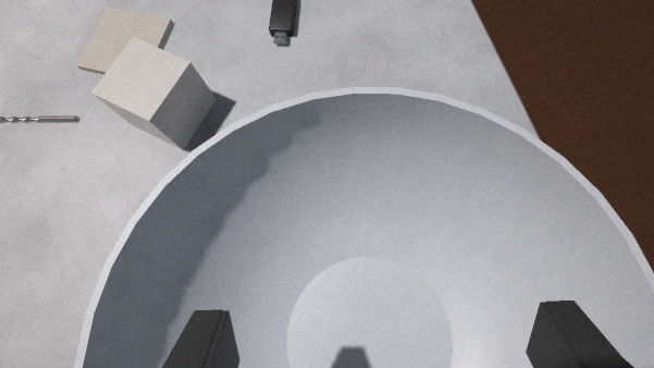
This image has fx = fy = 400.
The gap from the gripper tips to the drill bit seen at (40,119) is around 24cm.
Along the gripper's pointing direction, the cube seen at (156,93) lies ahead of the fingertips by 12cm.
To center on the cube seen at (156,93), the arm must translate left.
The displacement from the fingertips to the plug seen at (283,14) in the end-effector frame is 5cm to the left, 7cm up and 19cm forward.
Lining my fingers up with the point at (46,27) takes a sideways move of 20cm to the left.
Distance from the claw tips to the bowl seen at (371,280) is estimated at 8cm.
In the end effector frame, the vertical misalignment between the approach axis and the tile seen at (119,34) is 6cm up.
